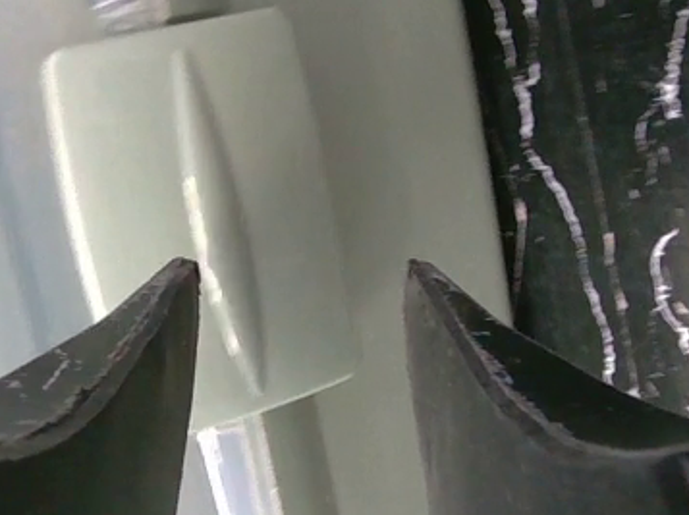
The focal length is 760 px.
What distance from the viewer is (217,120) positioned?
16.1 cm

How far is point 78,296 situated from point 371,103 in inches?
3.65

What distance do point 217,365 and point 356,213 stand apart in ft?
0.195

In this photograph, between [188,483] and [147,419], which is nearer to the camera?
[147,419]

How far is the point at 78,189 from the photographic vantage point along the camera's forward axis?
0.157 m

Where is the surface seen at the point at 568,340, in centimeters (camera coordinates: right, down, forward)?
(7.1, 2.6, 24.8)

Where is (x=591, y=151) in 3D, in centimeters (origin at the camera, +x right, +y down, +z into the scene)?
(7.0, -3.0, 21.6)

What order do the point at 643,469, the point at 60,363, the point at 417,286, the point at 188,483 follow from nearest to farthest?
the point at 643,469 → the point at 60,363 → the point at 417,286 → the point at 188,483

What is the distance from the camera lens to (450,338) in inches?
4.11

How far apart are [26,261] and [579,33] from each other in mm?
157

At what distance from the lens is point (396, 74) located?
0.213m

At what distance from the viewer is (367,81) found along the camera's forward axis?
0.206 meters

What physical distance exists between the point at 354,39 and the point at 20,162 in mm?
92

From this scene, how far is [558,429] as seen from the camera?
0.072 m

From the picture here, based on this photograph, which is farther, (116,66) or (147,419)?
(116,66)

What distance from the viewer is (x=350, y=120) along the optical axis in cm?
20.2

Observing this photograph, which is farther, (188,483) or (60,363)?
(188,483)

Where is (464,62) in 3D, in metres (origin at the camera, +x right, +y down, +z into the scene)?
(0.037, -0.061, 0.232)

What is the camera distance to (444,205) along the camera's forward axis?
0.230m

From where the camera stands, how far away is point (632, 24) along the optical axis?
7.54 inches

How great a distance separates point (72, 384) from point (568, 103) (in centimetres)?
17.2

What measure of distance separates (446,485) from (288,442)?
0.092m

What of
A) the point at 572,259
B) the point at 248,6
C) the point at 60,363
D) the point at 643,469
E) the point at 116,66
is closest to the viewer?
the point at 643,469
